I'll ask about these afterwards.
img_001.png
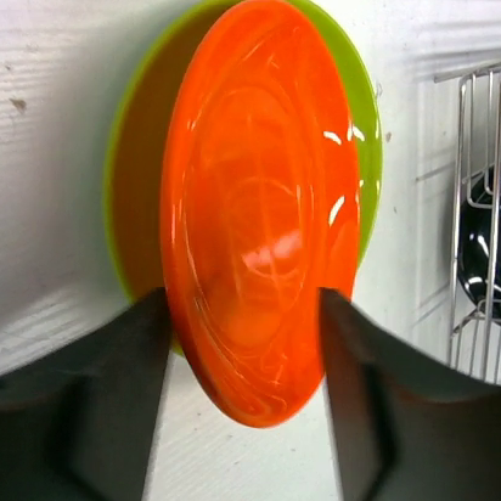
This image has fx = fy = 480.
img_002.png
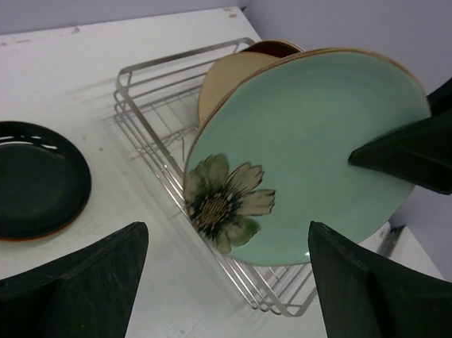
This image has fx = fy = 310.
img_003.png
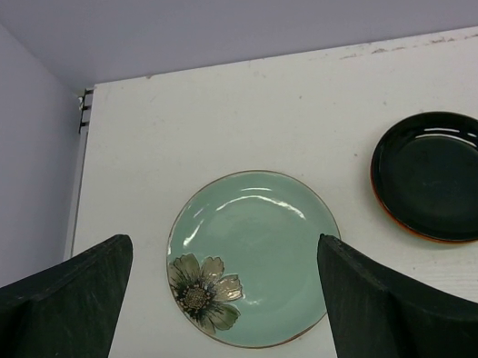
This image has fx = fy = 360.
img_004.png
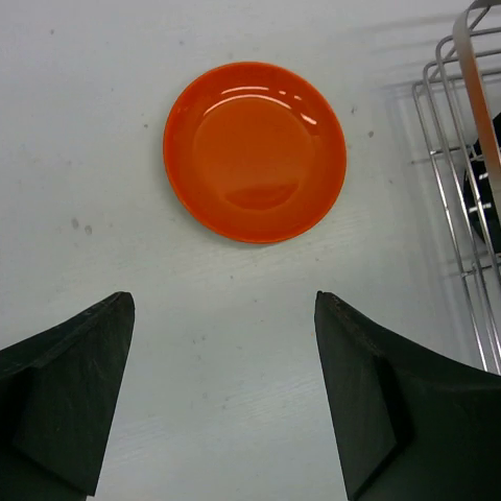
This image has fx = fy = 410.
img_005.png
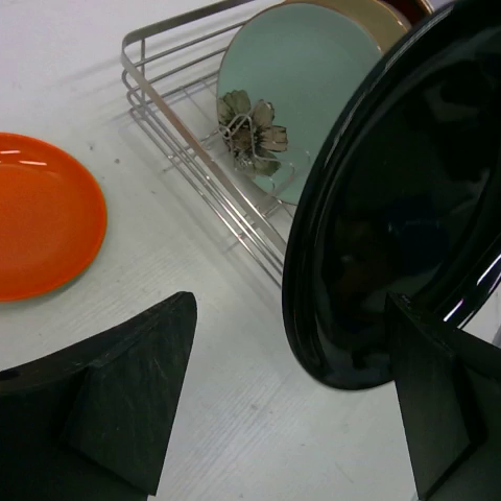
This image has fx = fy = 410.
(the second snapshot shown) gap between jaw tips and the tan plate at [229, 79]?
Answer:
Around 393 millimetres
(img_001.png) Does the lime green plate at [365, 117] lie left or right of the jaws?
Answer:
Right
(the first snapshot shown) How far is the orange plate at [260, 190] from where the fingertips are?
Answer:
Around 38 millimetres
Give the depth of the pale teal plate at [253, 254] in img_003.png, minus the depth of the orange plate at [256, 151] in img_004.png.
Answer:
65 millimetres
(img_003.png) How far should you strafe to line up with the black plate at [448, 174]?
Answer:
236 millimetres right
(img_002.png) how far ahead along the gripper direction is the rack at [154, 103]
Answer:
Around 377 millimetres
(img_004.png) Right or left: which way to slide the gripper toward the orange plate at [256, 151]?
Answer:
Right
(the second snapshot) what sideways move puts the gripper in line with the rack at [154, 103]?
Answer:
139 millimetres left
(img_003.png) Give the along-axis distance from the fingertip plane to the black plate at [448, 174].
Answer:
Around 185 millimetres
